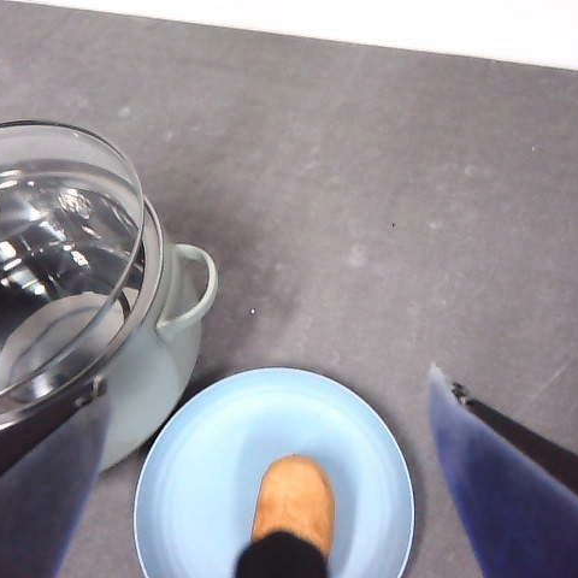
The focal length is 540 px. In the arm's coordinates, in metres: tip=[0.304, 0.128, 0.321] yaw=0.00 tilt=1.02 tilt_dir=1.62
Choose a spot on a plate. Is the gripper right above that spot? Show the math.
Plate: at (201, 483)
Where the gripper would land: (292, 530)
Gap right in the image: about -0.074 m
Gap up in the image: about 0.072 m
Image right, in the arm's axes = (cos(yaw), sin(yaw)) = (cos(0.00), sin(0.00)) = (1.000, 0.000)
Image up, in the arm's axes = (-sin(yaw), cos(yaw)) = (0.000, 1.000)
Move = gap right * image right + gap up * image up = -0.074 * (1.000, 0.000) + 0.072 * (0.000, 1.000) = (-0.074, 0.072) m
New position = tip + move = (0.304, 0.128) + (-0.074, 0.072) = (0.230, 0.200) m
Distance to move = sqrt((-0.074)^2 + 0.072^2) = 0.103 m
Lined up (within 0.02 m)? 0.103 >= 0.02, so no
